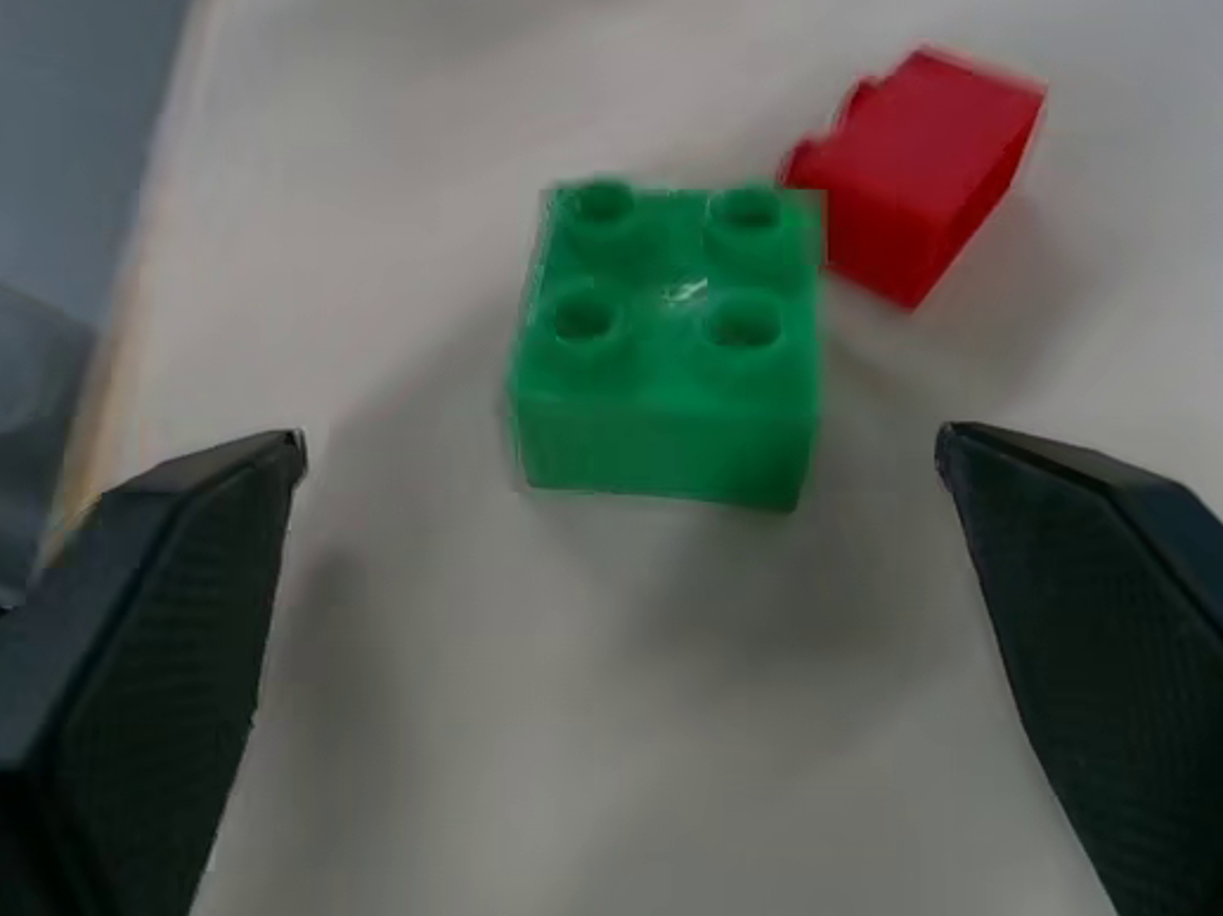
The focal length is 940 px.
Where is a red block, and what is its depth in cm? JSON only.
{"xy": [916, 164], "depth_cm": 11.5}
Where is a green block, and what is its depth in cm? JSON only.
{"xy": [665, 368], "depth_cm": 9.6}
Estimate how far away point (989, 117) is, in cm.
11.9
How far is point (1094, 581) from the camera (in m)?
0.074
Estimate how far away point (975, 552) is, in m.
0.098
